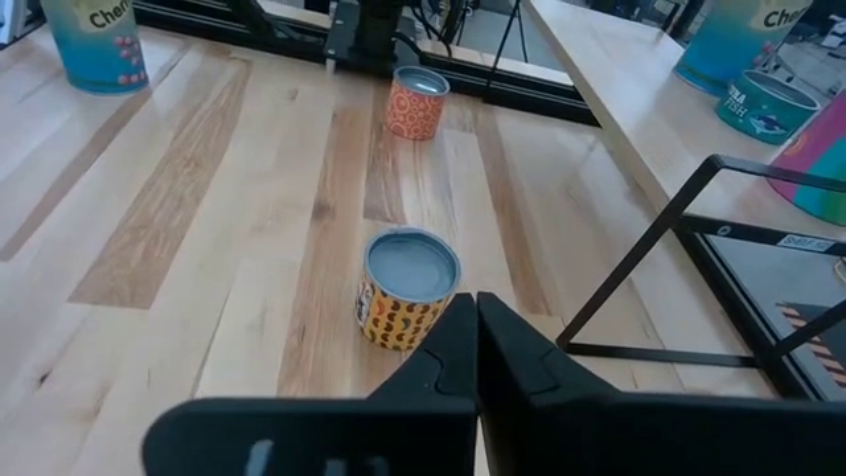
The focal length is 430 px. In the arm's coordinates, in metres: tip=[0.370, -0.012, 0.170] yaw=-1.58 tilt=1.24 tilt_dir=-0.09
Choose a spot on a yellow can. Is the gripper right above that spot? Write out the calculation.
Yellow can: at (406, 287)
Going straight down, the gripper lands: below the picture
Offset right in the picture ~ 0.002 m
Offset up in the picture ~ 0.119 m
Picture right, in the arm's axes = (cos(yaw), sin(yaw)) = (cos(-1.58), sin(-1.58)) = (-0.009, -1.000)
Picture up, in the arm's axes = (-sin(yaw), cos(yaw)) = (1.000, -0.009)
Move = offset right * picture right + offset up * picture up = 0.002 * (-0.009, -1.000) + 0.119 * (1.000, -0.009) = (0.119, -0.003) m
New position = tip + move = (0.370, -0.012) + (0.119, -0.003) = (0.489, -0.015) m
Length of the move = sqrt(0.119**2 + (-0.003)**2) = 0.119 m
Lined up (within 0.02 m)? 0.119 >= 0.02, so no
